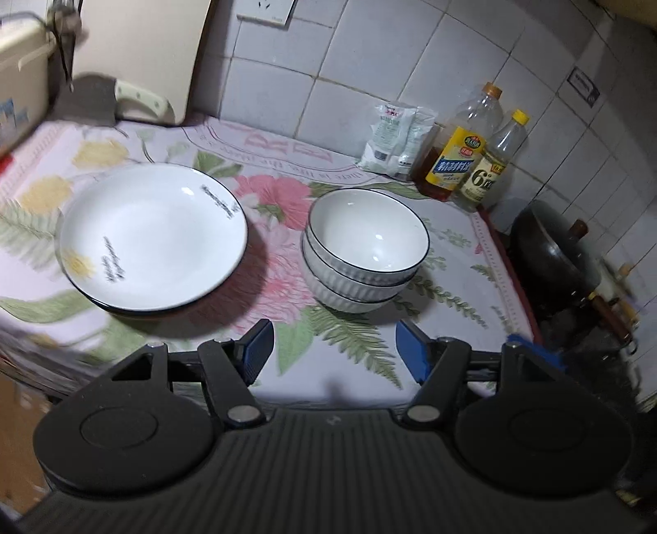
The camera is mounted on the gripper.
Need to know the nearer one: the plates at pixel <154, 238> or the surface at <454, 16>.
the plates at pixel <154, 238>
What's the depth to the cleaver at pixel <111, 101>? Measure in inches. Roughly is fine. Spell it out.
fourteen inches
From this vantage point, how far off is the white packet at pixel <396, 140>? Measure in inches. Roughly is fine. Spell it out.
twenty inches
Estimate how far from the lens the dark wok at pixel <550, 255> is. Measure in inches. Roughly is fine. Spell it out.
nineteen inches
